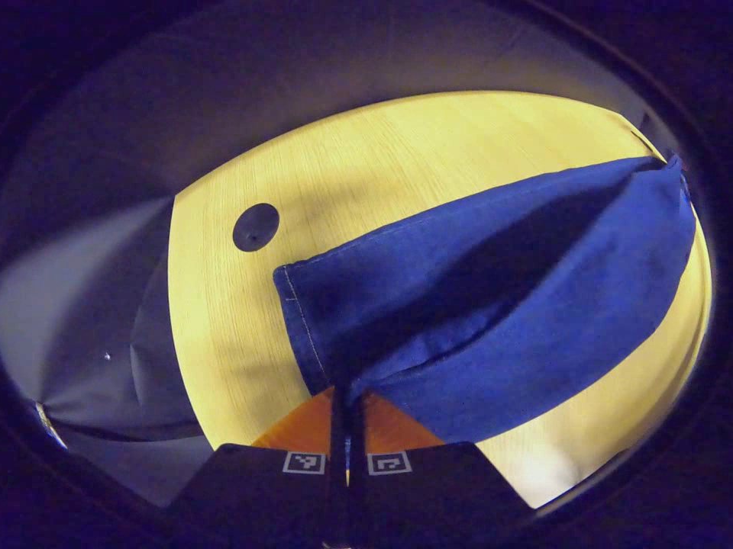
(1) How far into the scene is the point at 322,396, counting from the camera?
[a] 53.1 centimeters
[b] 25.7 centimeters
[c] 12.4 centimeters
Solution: [c]
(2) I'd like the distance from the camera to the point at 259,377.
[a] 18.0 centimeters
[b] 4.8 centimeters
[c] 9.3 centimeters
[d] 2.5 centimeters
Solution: [a]
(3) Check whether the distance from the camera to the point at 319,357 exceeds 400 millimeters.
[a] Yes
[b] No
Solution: [b]
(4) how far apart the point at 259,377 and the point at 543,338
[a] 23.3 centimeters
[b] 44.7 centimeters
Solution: [a]
